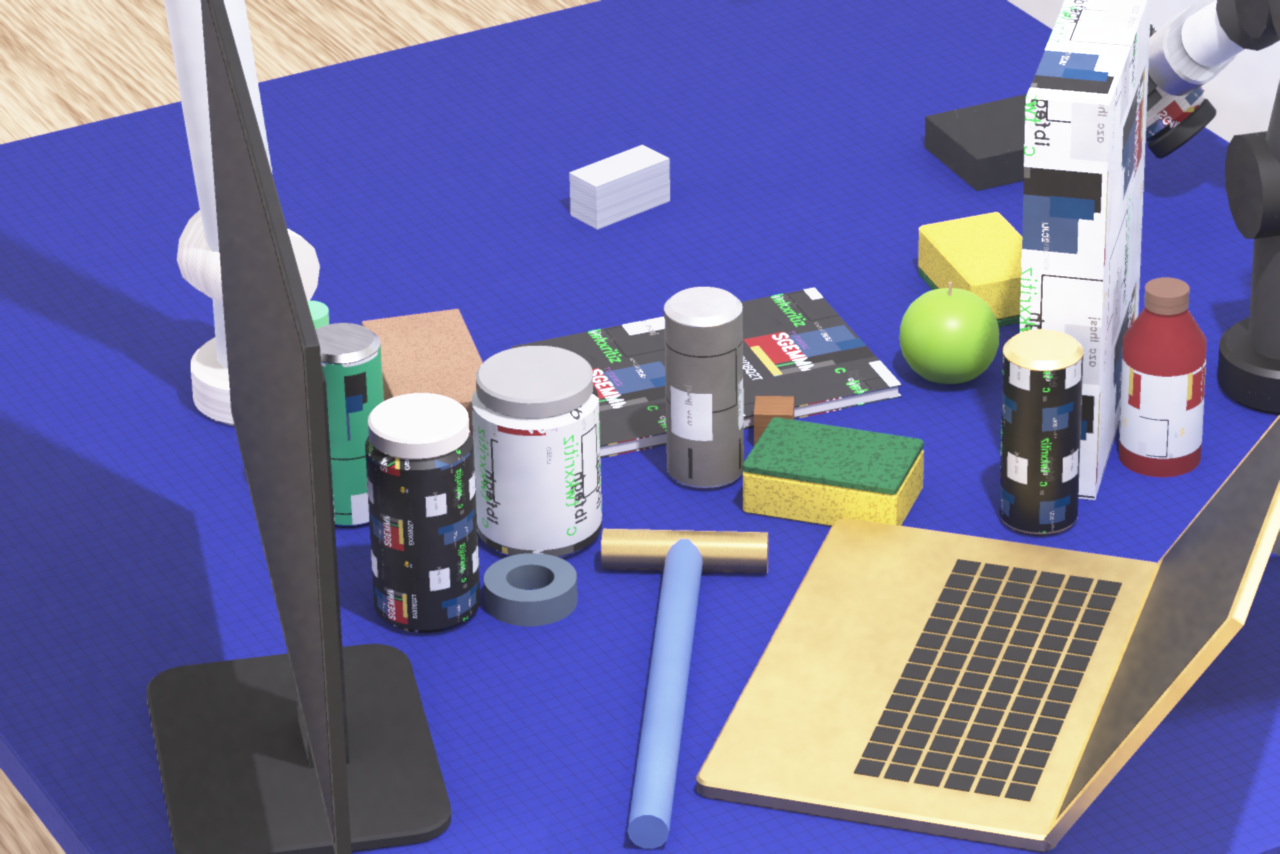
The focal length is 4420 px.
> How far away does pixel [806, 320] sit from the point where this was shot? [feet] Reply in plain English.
10.6 feet, roughly.
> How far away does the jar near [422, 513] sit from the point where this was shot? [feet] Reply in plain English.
9.3 feet, roughly.
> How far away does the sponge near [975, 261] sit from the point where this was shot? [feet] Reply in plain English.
10.6 feet, roughly.
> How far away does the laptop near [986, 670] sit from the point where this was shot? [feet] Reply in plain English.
9.2 feet, roughly.
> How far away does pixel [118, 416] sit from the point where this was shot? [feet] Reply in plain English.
10.3 feet, roughly.
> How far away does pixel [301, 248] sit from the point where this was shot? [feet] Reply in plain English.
10.1 feet, roughly.
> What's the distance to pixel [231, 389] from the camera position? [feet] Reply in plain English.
Pixel [231, 389] sits about 9.5 feet away.
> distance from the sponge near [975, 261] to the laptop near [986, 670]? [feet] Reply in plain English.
Best guess: 1.7 feet.
